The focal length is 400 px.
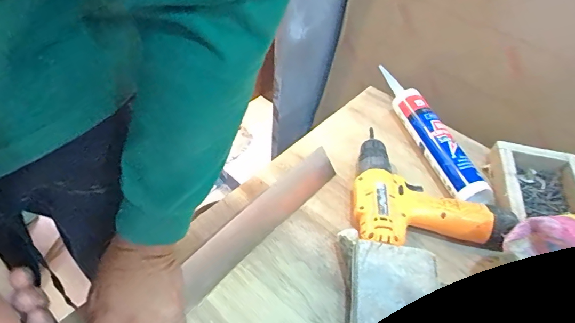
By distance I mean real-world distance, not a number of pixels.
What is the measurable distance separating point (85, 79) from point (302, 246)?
30.9 centimetres

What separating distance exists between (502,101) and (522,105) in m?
0.035

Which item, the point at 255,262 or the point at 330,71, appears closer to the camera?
the point at 255,262

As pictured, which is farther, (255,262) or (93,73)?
(255,262)

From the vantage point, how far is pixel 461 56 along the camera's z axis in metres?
0.731

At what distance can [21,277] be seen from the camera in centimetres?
33.8

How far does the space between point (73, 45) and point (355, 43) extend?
1.911ft

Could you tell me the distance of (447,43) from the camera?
2.438ft

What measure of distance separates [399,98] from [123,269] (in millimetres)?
514

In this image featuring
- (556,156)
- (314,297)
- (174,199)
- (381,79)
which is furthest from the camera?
(381,79)

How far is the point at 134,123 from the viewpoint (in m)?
0.328

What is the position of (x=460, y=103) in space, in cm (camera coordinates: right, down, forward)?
(32.6, -10.9, 75.6)

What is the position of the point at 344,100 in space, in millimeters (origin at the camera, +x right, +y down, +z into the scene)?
(123, -132, 870)

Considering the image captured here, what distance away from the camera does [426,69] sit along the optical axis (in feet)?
2.525

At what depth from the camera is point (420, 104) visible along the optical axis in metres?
0.644

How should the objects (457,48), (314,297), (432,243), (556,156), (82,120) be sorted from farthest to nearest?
(457,48)
(556,156)
(432,243)
(314,297)
(82,120)

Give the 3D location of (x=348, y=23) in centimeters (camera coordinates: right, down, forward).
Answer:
(12.1, -27.4, 79.4)

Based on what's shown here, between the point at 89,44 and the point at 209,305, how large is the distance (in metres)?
0.296

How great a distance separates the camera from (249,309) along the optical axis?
451 mm

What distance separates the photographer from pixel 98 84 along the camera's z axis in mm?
368

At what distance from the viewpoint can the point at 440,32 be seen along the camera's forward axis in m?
0.742

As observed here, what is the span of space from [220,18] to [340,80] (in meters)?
0.637
